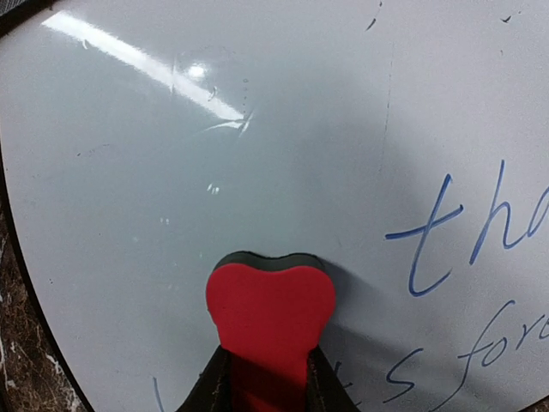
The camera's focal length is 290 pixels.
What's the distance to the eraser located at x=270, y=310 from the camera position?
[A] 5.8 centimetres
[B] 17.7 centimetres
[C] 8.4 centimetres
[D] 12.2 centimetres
C
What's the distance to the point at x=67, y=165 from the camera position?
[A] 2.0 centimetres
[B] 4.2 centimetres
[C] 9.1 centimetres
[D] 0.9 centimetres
C
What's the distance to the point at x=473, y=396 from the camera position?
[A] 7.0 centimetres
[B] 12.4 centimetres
B
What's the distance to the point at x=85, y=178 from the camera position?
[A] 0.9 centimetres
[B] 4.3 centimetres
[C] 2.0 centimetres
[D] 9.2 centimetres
D
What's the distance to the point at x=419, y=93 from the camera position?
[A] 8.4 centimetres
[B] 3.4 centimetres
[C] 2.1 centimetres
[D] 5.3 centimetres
A
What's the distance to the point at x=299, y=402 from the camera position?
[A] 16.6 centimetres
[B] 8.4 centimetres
B
